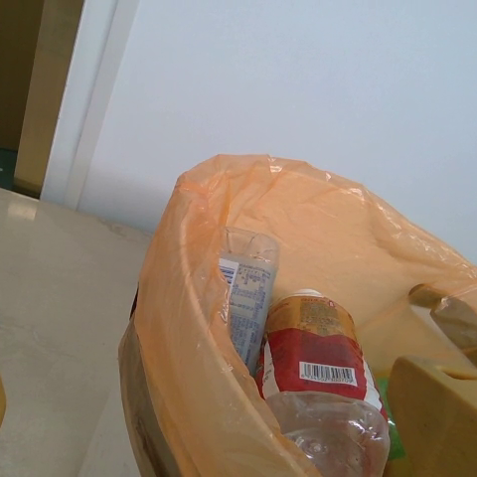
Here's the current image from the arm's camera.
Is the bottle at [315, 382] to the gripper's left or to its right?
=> right
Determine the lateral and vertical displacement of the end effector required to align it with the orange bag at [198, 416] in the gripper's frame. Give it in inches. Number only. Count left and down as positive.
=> [-0.1, 1.2]
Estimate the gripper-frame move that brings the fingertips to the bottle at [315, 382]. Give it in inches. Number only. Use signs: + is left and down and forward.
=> [-2.2, 2.5, 2.3]
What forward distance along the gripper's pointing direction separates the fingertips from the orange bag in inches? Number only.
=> 0.5
